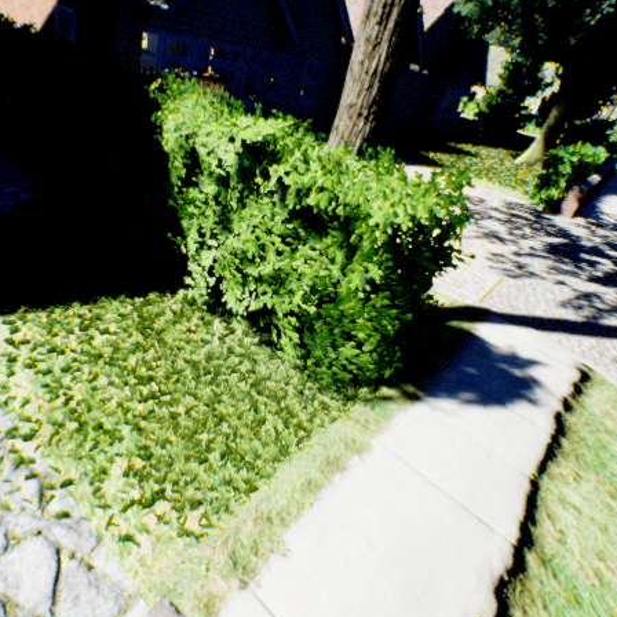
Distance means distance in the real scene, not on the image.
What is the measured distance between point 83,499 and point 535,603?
3.13m

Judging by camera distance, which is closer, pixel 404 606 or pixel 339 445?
pixel 404 606

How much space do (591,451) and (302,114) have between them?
15.9 metres

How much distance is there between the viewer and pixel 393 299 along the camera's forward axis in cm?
416

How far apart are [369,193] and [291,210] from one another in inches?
32.1

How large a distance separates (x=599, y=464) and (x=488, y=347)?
174 cm

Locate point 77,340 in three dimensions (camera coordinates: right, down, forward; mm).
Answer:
(-2305, 310, 4223)

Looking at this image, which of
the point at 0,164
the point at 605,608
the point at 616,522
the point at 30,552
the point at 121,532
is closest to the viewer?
the point at 30,552

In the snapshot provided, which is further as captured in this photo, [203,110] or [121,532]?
[203,110]

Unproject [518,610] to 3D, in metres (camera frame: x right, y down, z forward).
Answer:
(1.34, 1.94, 3.29)

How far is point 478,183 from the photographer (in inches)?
639

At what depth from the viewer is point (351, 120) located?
4.58 metres

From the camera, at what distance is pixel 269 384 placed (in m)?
4.44

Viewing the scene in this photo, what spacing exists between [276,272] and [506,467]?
9.02ft

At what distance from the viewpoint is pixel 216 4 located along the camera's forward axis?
10.4 meters

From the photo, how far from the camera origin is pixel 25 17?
11.9m

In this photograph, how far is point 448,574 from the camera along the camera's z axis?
3.34m

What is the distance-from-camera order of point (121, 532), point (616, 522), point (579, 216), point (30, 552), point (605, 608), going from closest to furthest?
1. point (30, 552)
2. point (121, 532)
3. point (605, 608)
4. point (616, 522)
5. point (579, 216)

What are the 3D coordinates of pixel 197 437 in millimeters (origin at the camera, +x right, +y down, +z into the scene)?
(-917, 1022, 3633)

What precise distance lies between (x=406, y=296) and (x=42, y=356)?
3.37 m

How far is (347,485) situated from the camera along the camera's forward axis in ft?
12.1

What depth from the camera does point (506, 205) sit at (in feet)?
46.5
